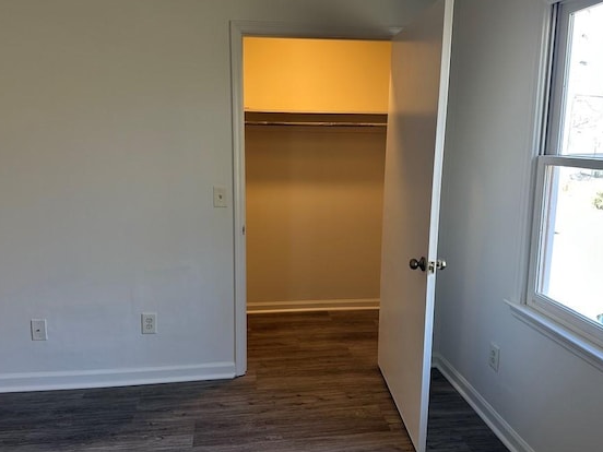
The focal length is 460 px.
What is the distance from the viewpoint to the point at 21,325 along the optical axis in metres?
2.55

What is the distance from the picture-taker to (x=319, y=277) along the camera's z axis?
12.6ft

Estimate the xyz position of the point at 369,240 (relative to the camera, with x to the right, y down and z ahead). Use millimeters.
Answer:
(570, 122, 3817)

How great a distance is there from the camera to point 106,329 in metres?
2.61

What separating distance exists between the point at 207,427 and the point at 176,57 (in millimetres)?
1904

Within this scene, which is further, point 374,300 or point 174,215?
point 374,300

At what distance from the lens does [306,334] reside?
338cm

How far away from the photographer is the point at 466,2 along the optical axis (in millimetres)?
2491

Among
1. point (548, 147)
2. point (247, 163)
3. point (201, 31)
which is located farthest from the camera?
point (247, 163)

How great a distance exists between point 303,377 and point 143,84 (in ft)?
6.21

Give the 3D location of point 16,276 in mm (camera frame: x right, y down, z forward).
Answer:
(-1556, 277, 2503)

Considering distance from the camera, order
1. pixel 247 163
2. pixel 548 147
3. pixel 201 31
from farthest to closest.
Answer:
pixel 247 163
pixel 201 31
pixel 548 147

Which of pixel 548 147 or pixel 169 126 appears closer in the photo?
pixel 548 147

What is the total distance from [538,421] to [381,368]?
97 cm

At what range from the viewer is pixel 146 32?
2364mm

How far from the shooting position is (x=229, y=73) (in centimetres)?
245

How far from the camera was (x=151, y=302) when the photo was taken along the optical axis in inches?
103

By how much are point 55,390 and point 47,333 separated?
0.33 m

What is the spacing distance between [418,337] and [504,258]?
577mm

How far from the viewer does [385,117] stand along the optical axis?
3572 mm

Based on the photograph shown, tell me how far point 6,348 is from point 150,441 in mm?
1071

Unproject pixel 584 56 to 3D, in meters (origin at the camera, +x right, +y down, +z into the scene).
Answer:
(1.11, -0.66, 1.77)
